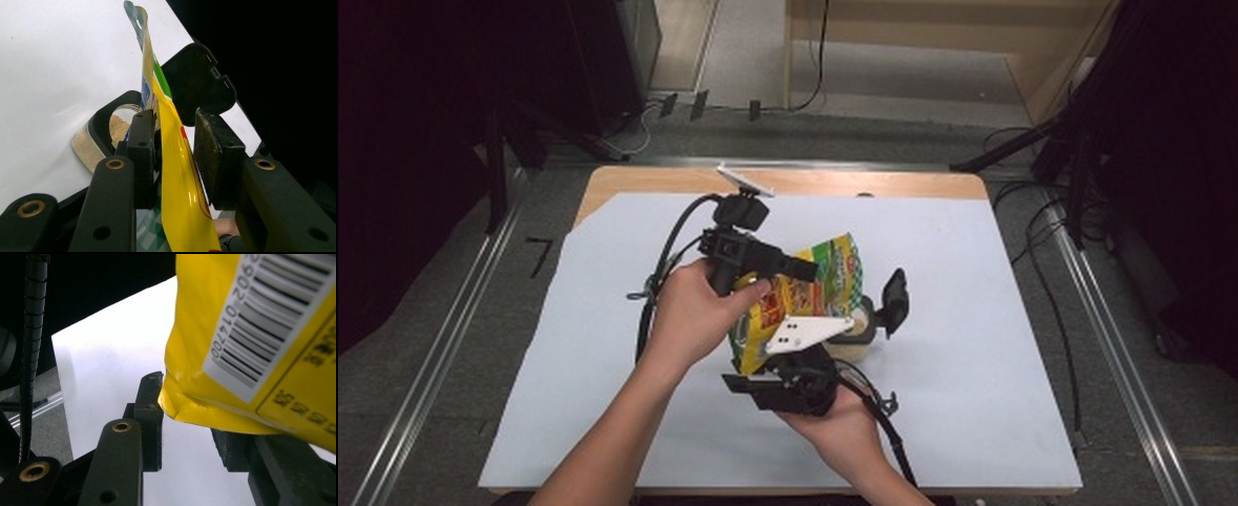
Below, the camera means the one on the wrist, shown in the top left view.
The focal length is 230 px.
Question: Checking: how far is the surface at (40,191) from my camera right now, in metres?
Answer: 0.233

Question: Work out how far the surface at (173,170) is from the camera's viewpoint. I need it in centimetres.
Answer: 9.4

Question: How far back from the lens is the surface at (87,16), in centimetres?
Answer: 33.4

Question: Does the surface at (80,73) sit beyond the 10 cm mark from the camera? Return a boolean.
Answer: True

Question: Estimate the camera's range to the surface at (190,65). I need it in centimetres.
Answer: 22.4

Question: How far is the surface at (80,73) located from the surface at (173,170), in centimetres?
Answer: 25.6

